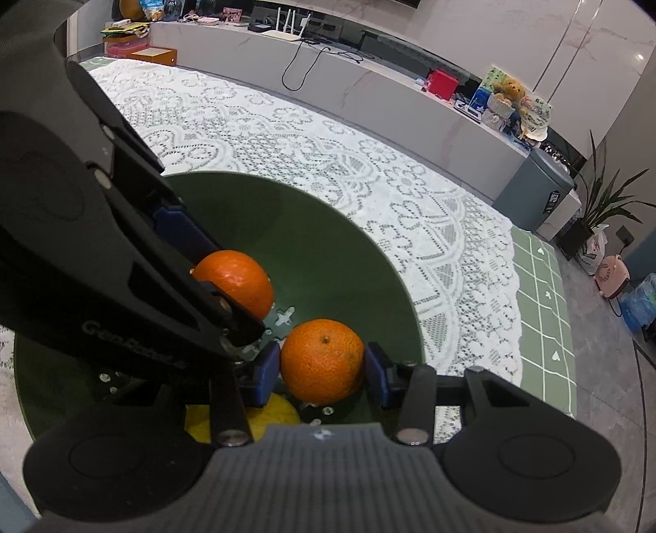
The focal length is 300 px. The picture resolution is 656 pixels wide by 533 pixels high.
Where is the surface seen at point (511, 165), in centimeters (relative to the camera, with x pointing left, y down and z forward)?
(-90.4, -52.8, 120.6)

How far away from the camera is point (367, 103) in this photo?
1313 millimetres

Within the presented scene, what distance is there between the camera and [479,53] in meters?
1.091

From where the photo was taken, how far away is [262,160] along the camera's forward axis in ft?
1.089

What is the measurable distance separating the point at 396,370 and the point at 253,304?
7.6cm

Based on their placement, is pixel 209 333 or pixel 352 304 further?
pixel 352 304

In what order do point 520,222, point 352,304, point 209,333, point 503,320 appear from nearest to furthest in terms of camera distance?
point 209,333 → point 352,304 → point 503,320 → point 520,222

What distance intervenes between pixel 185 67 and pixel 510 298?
2087 millimetres

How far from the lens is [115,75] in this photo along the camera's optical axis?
41.8 centimetres

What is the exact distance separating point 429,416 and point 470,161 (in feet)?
5.022

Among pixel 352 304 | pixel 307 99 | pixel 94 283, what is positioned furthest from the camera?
pixel 307 99

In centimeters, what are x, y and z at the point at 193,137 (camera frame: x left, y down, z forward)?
(16.0, -17.1, 32.9)

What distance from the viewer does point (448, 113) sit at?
119.2 cm

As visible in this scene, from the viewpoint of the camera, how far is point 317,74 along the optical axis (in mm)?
1291

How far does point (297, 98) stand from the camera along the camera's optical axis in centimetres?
141.9

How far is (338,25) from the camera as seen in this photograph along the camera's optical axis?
126.8 centimetres

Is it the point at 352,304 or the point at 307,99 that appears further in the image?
the point at 307,99

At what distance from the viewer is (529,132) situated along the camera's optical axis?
1.175 m

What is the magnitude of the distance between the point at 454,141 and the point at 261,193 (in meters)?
1.401

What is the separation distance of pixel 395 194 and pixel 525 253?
223mm

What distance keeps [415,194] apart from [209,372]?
1.174 feet

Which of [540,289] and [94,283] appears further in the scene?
[540,289]

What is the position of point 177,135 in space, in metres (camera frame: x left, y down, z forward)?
(0.181, -0.175, 0.324)
